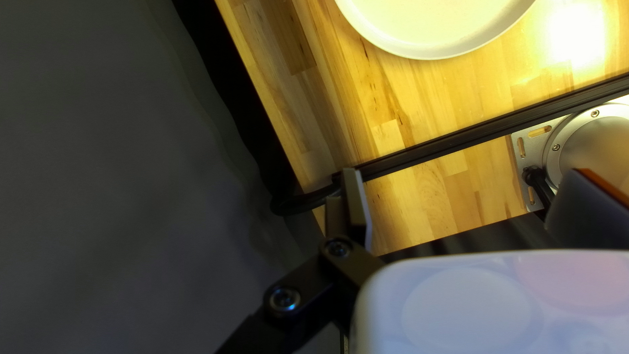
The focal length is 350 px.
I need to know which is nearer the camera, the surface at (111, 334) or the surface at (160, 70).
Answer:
The surface at (111, 334).
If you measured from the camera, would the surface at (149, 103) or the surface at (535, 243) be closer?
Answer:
The surface at (149, 103).
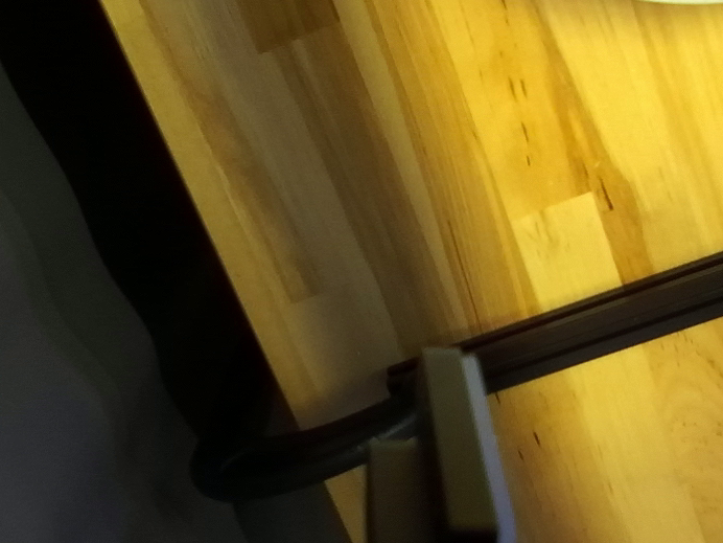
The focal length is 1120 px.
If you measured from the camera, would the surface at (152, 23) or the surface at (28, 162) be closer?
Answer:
The surface at (152, 23).
